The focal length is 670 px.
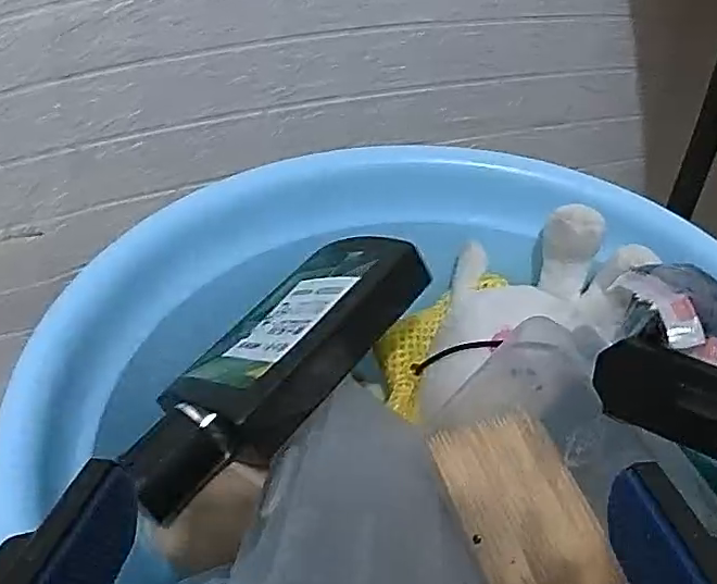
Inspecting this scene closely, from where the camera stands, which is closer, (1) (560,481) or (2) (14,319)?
(1) (560,481)

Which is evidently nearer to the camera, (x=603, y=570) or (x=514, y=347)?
(x=603, y=570)

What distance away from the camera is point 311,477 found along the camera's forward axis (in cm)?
15.9

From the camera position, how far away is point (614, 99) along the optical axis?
81.7cm

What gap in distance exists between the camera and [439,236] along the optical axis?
0.883 ft

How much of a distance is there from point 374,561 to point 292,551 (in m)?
0.023

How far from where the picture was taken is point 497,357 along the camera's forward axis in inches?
8.98

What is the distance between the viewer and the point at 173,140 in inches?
25.83

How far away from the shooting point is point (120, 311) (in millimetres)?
209

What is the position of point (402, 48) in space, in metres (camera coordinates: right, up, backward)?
(0.046, 0.258, -0.673)

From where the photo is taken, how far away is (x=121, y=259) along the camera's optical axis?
0.212 m

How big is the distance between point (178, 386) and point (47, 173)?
516mm

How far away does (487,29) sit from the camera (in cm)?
69.0

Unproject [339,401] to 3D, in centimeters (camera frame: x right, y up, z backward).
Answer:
(-0.6, -3.3, -20.0)

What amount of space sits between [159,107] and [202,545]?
0.530m

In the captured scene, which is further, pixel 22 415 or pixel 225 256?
pixel 225 256

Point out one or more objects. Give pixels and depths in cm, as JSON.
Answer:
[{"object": "dark green bottle", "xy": [305, 339], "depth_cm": 19.9}, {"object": "light blue basin", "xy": [61, 339], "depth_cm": 18.6}, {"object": "white plush toy", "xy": [565, 251], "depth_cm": 24.3}]

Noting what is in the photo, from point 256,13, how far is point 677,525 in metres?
0.609
